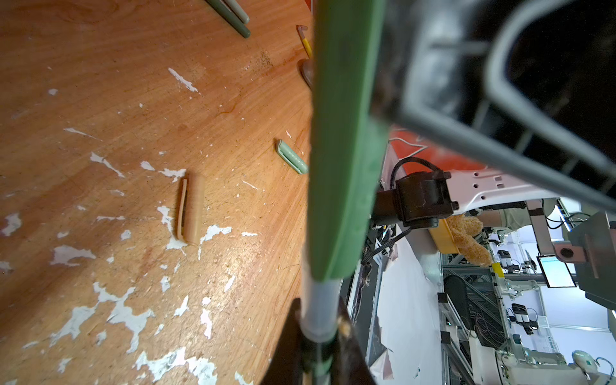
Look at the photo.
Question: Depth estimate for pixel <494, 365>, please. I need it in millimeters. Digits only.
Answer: 708

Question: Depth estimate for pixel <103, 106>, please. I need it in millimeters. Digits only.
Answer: 163

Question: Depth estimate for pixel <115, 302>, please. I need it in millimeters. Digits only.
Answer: 144

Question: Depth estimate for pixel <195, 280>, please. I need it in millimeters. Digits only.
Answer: 183

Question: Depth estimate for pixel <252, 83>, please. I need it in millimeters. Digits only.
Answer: 284

